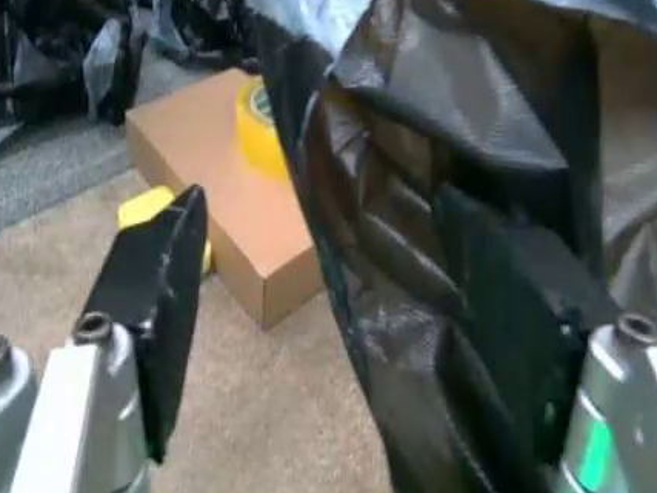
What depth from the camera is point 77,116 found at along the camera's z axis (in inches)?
27.51

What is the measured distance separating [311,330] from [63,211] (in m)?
0.326

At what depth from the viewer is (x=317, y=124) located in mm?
140

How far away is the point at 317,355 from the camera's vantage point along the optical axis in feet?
1.710

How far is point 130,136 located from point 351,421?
40.8cm

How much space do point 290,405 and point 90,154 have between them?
1.312 feet

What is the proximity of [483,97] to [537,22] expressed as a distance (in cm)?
1.5

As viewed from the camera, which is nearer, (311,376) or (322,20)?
(322,20)

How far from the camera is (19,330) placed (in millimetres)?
473

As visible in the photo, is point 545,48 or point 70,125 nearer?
point 545,48

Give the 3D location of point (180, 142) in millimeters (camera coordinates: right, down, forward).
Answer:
(-188, -99, 610)

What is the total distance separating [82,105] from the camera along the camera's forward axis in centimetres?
66.7

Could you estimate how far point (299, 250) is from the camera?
520 mm

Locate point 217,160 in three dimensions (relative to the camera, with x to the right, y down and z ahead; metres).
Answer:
(-0.136, -0.078, 0.593)

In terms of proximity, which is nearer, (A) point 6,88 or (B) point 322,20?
(B) point 322,20

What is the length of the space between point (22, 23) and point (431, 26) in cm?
68.9

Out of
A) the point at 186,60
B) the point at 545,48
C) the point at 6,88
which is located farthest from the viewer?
the point at 186,60

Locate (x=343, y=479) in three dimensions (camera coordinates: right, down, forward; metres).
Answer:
(0.011, 0.151, 0.445)

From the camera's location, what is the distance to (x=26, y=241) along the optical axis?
0.544m

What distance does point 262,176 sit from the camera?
586 mm

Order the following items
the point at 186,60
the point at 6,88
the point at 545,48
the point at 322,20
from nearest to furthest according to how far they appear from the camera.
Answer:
the point at 545,48 < the point at 322,20 < the point at 6,88 < the point at 186,60

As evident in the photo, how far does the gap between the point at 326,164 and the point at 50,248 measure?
512 millimetres

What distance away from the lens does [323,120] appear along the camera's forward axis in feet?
0.456
